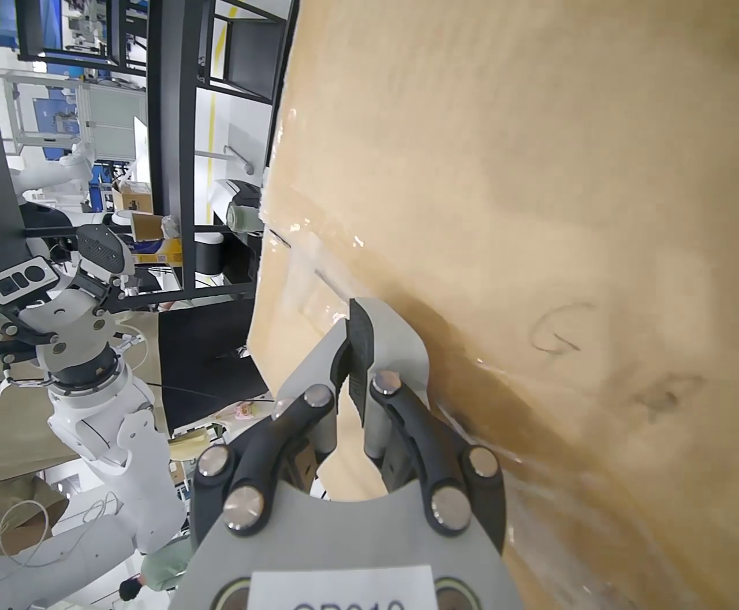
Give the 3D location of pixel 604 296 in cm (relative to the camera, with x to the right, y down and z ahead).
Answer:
(4.9, -0.2, 5.4)

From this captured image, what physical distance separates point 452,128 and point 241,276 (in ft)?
4.12

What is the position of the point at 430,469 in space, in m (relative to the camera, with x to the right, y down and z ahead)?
(0.015, 0.036, 0.061)

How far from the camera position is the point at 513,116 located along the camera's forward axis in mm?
62

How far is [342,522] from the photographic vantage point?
0.05m

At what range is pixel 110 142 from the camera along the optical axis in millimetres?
2230

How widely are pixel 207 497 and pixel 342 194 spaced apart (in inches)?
4.13

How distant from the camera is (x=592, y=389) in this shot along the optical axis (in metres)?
0.06

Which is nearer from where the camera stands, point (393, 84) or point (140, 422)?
point (393, 84)

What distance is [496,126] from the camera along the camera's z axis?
0.213 ft

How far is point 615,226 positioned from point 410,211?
5.3cm

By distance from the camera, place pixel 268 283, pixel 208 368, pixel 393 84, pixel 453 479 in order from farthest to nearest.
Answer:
pixel 208 368 → pixel 268 283 → pixel 393 84 → pixel 453 479

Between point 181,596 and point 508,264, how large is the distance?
0.309 ft

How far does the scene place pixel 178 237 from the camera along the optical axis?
1.820 feet

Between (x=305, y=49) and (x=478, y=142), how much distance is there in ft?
0.31

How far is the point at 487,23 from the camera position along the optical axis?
0.06 metres

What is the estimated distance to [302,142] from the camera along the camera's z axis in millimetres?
124

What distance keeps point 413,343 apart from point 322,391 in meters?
0.03

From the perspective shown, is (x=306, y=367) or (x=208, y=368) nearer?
(x=306, y=367)

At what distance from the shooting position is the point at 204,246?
115.8cm

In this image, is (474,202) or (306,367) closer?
(474,202)

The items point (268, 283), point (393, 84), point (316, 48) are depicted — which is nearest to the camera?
point (393, 84)

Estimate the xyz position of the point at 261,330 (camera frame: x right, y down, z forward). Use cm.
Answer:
(-7.7, 2.1, 21.3)
